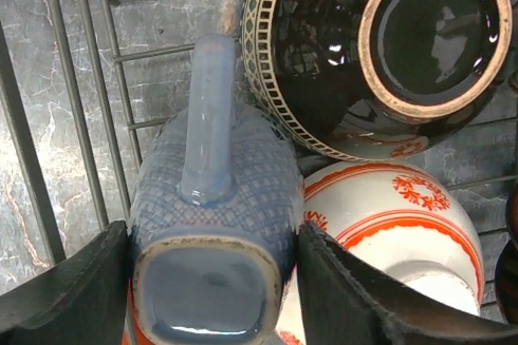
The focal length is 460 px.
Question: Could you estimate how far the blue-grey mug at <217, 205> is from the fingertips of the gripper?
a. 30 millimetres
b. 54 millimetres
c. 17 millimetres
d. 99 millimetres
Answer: a

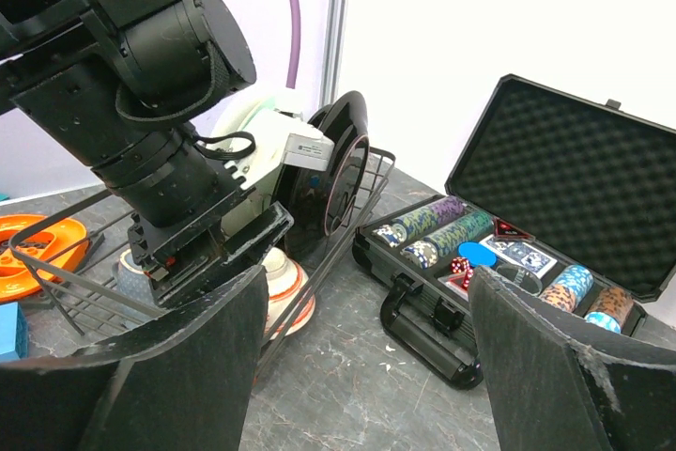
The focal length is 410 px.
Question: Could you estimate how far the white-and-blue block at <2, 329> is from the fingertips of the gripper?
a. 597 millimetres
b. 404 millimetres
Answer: b

